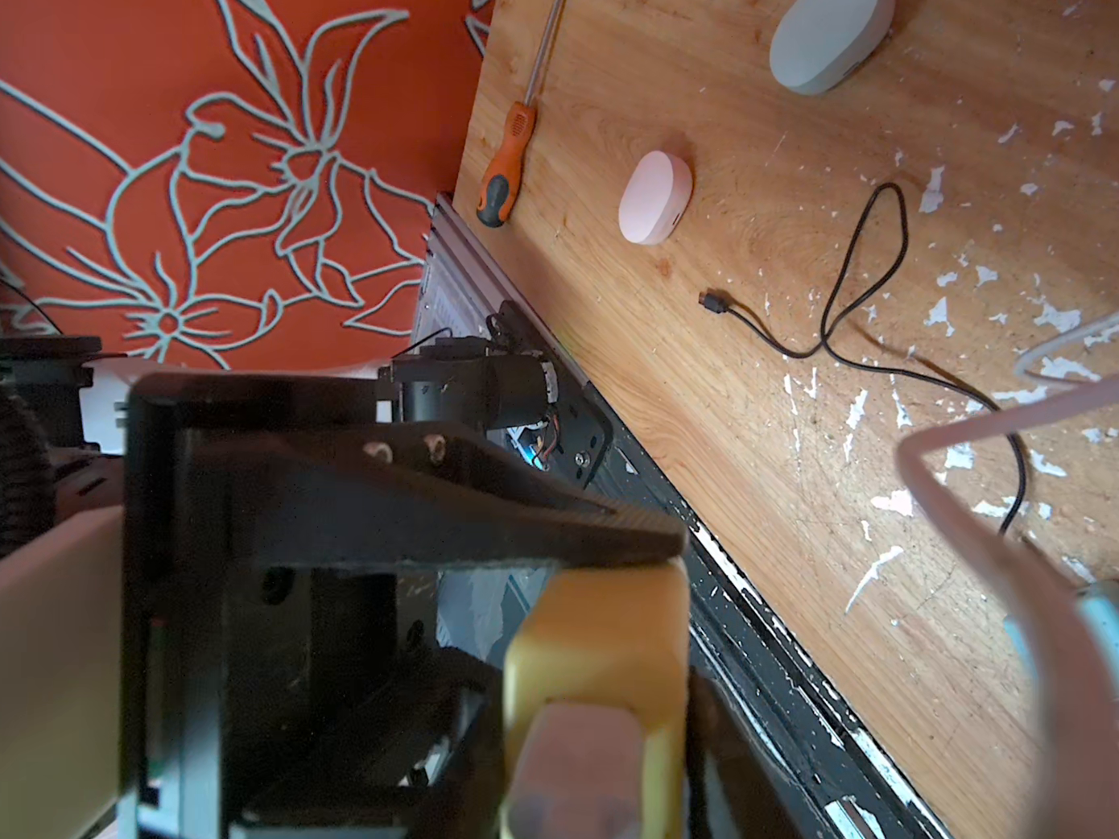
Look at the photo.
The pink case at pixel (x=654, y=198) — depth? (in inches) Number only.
14.4
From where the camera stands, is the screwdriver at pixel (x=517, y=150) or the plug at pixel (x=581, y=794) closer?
plug
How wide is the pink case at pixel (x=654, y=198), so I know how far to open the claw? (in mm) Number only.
46
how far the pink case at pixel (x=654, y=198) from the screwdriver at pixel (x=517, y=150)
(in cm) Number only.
20.9
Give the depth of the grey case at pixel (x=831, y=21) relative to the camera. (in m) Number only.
0.269
